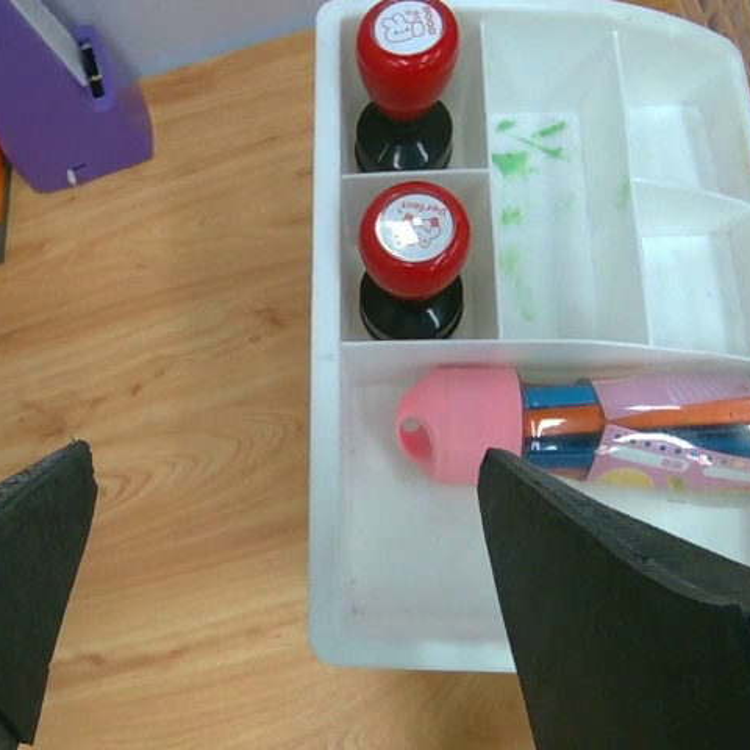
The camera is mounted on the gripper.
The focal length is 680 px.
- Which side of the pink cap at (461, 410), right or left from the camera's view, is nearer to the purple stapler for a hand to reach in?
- left
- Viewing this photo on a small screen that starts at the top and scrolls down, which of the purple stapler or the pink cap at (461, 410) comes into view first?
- the purple stapler
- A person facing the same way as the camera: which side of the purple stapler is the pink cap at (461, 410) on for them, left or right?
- right
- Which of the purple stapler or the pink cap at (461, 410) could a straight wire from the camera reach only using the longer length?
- the purple stapler
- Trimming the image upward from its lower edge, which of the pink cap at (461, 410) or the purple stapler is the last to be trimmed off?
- the purple stapler
